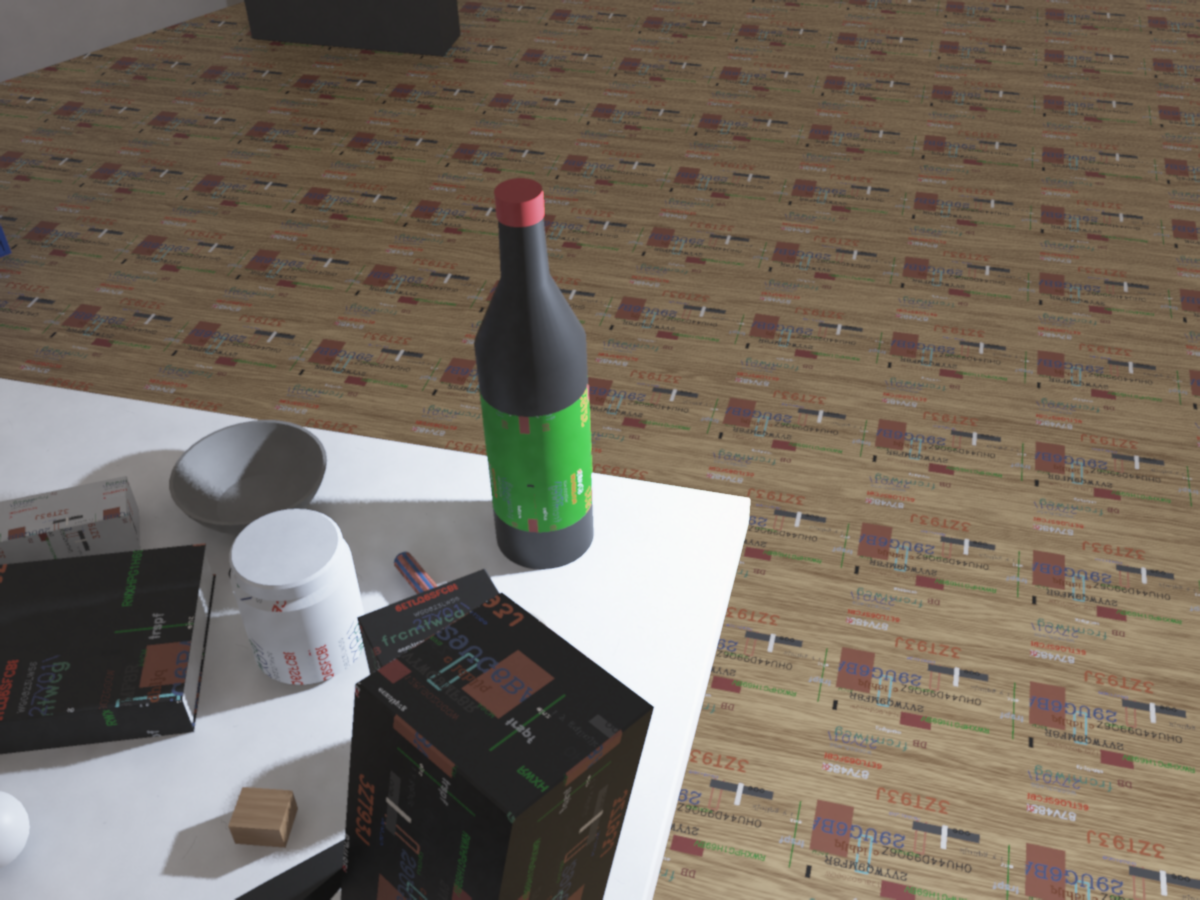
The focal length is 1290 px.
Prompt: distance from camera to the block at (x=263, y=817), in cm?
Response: 79.2 cm, roughly.

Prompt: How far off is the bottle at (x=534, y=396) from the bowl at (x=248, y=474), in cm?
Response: The distance is about 31.4 cm.

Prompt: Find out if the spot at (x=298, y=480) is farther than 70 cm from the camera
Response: yes

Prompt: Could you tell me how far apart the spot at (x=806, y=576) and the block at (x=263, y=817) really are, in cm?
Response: 119.4 cm

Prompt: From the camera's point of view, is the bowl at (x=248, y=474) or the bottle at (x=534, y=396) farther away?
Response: The bowl is the more distant one.

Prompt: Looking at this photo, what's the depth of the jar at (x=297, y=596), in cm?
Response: 83.3 cm or so.

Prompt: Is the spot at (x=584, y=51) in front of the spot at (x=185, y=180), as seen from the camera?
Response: no

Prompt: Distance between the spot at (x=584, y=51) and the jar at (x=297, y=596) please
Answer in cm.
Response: 262.2 cm or so.

